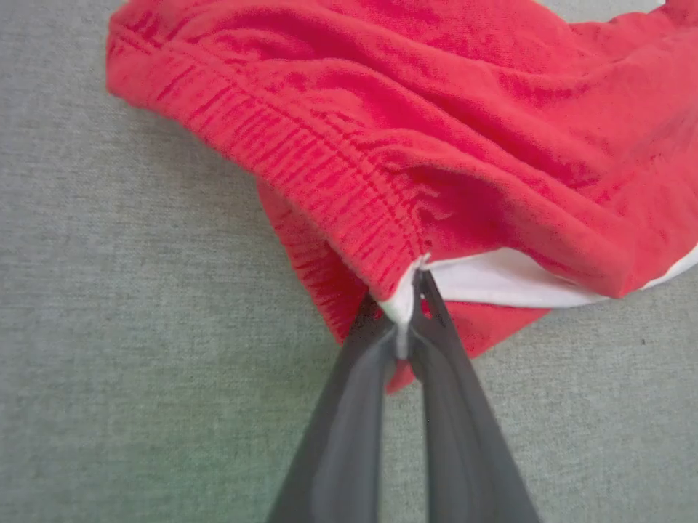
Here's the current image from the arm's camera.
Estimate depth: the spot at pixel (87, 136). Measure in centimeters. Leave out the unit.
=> 12.1
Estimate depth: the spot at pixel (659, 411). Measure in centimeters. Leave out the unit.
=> 14.0
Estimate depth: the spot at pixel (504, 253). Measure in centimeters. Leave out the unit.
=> 13.0
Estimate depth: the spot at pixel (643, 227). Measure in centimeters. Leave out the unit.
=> 15.6
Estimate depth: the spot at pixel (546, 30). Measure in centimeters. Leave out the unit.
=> 14.7
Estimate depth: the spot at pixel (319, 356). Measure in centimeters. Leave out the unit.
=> 11.7
